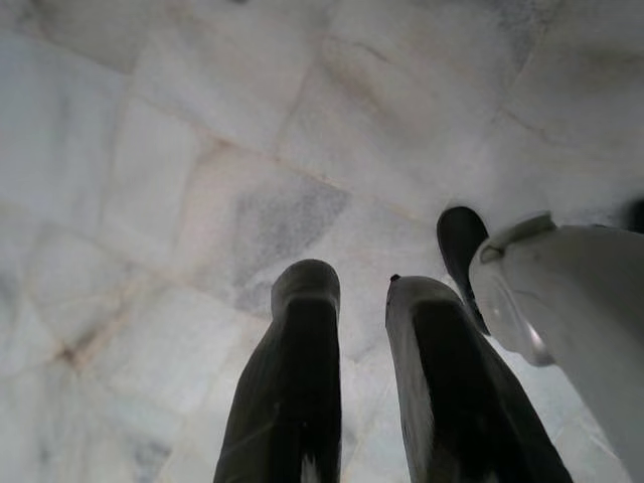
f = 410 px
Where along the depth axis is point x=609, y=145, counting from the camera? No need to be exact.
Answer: 57 cm.
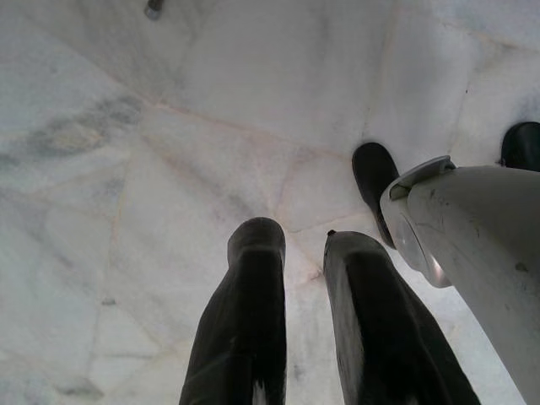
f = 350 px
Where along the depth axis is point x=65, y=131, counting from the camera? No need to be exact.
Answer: 69 cm.
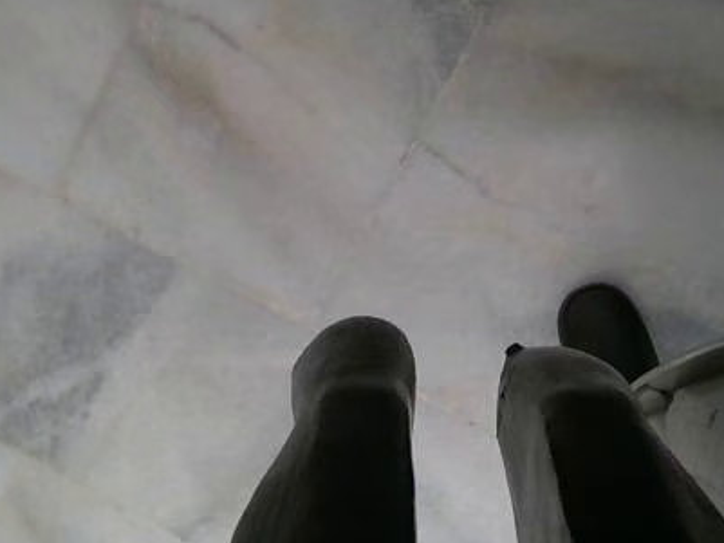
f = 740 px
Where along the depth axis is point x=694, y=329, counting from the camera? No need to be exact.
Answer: 60 cm.
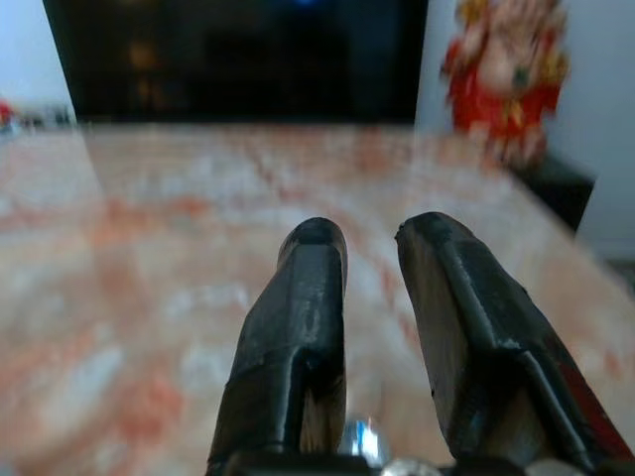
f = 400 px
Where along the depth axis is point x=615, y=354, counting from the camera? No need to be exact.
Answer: 27 cm.
